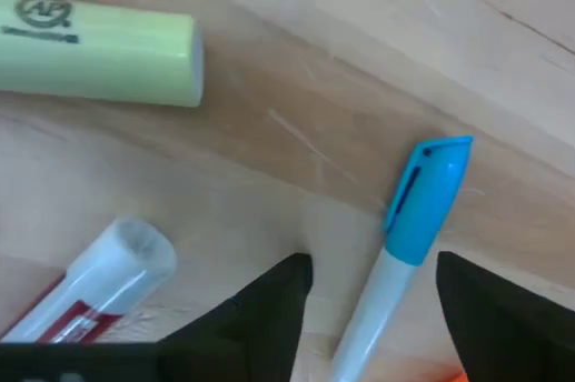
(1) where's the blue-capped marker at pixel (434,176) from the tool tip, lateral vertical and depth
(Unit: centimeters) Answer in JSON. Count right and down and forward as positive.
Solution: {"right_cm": 1.5, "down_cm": -3.0, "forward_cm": -0.8}
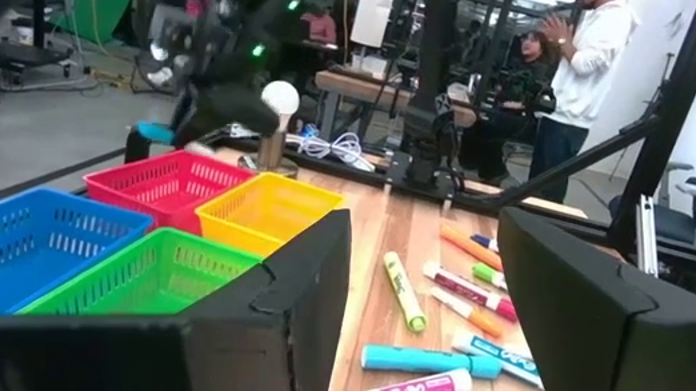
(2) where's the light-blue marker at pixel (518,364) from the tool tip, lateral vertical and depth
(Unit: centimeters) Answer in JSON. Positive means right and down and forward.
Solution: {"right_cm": 10.4, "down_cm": 25.1, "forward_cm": 20.0}
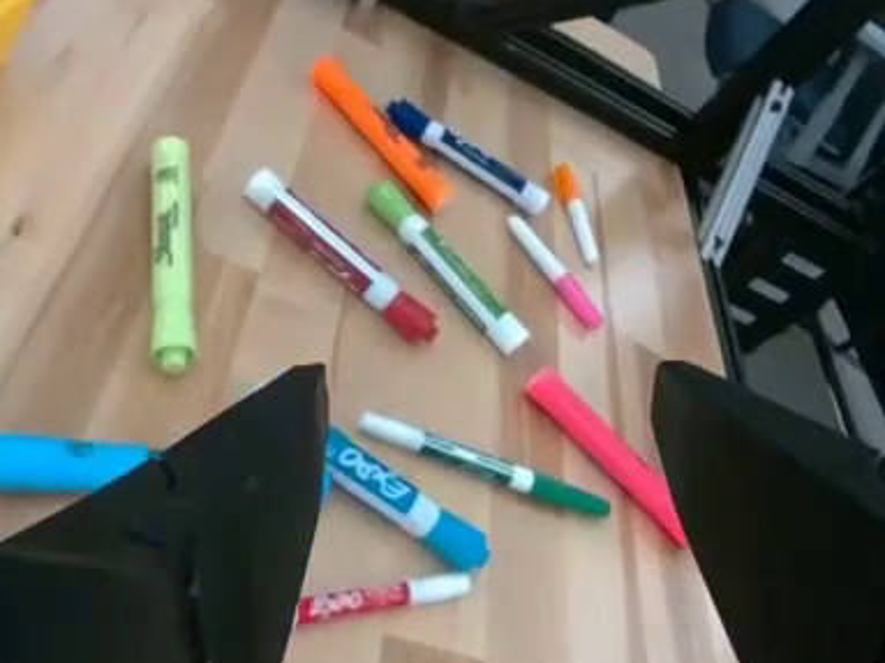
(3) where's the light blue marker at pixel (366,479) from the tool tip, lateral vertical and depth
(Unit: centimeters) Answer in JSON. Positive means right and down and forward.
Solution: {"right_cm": -3.7, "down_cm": 13.0, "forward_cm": 16.3}
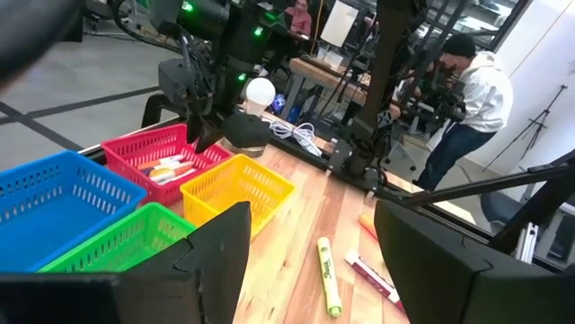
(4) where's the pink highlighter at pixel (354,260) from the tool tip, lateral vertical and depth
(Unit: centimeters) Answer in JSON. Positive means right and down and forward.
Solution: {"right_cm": 8.7, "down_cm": 23.0, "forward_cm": 26.7}
